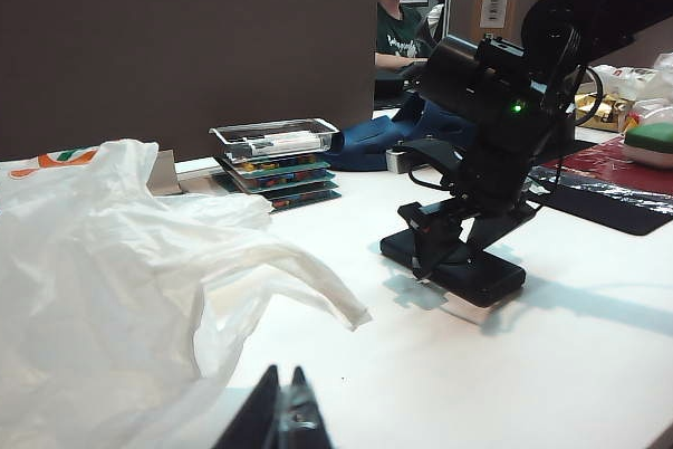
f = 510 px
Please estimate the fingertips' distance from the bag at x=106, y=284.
7.3 inches
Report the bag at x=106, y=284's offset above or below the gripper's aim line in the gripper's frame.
3.4 inches down
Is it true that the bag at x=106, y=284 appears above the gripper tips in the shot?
yes
